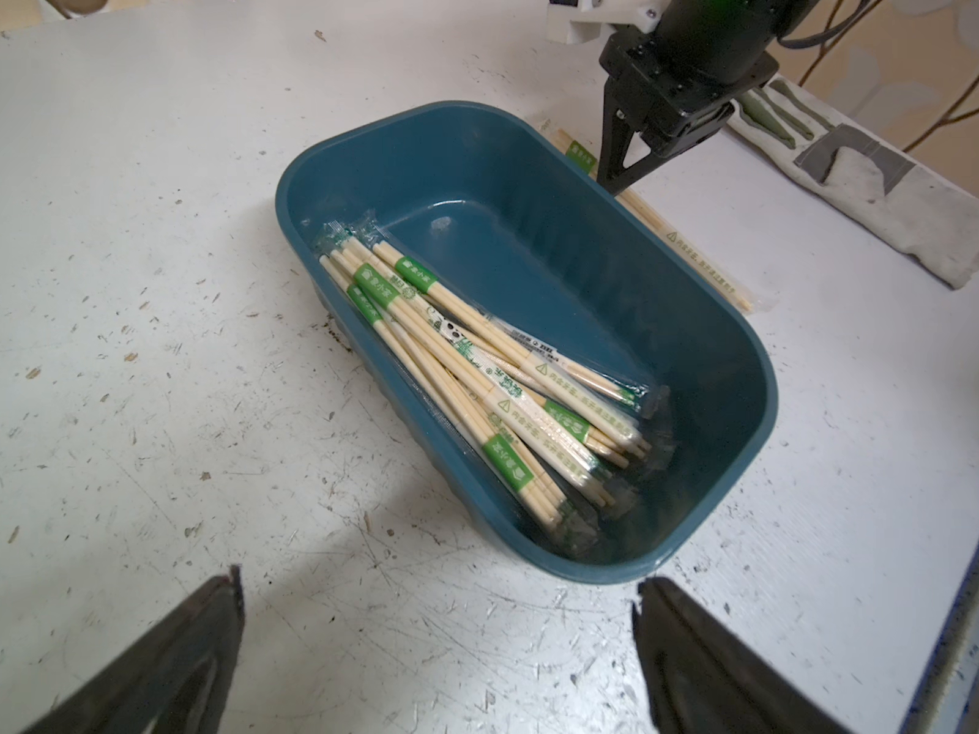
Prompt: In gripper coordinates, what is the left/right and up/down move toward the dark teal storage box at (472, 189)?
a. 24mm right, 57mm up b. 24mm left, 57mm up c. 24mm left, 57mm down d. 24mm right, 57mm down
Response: a.

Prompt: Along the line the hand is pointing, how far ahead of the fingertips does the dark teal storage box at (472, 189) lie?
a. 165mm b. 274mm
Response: b.

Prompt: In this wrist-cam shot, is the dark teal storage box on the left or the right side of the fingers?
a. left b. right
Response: b.

